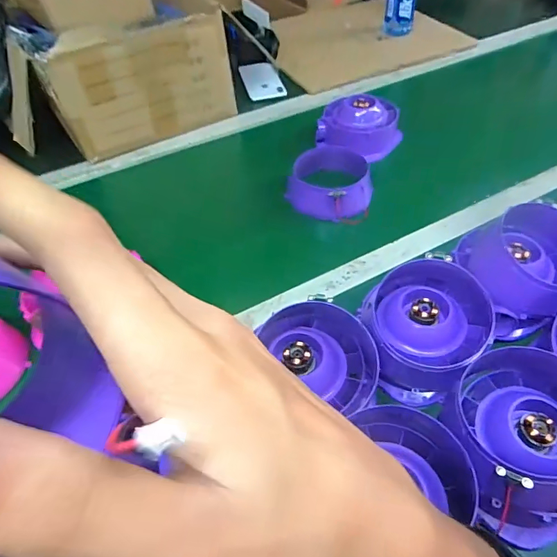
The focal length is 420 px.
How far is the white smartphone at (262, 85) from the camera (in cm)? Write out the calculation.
Opposite edges: (243, 86), (281, 79)
Actual span across the view ~ 8.0 cm
Apparent span = sqrt((281 - 243)**2 + (86 - 79)**2) = 39 px
Depth = focal length * actual span / apparent span = 420 * 8.0 / 39 = 86.2 cm
